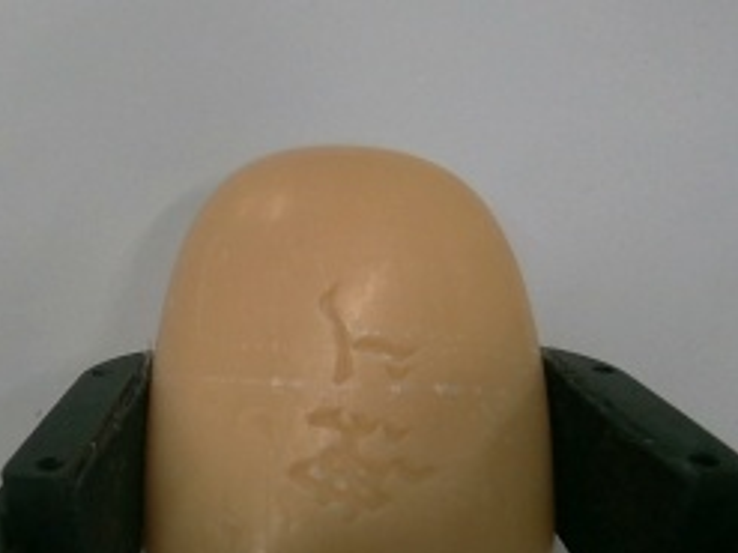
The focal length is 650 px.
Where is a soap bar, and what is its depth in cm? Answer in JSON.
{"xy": [351, 527], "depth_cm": 7.2}
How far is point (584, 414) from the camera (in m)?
0.081
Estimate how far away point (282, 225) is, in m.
0.085
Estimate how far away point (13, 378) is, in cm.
11.1
